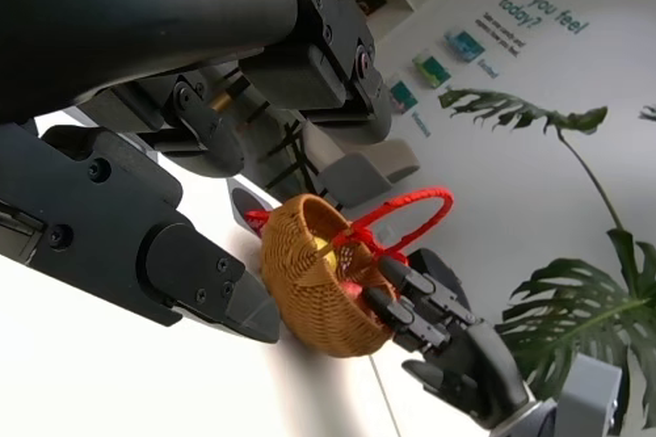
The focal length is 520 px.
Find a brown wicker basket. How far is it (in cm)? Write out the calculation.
Location: (328, 322)
Edge pixels: (281, 206), (366, 354)
Span in pixels = sqrt((366 - 281)**2 + (354 - 206)**2) = 171 px
True span ~ 17.2 cm
Depth = focal length * true span / span in pixels = 520 * 17.2 / 171 = 52.3 cm
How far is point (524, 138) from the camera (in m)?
2.940
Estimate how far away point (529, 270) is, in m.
2.609
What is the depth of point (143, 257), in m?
0.114
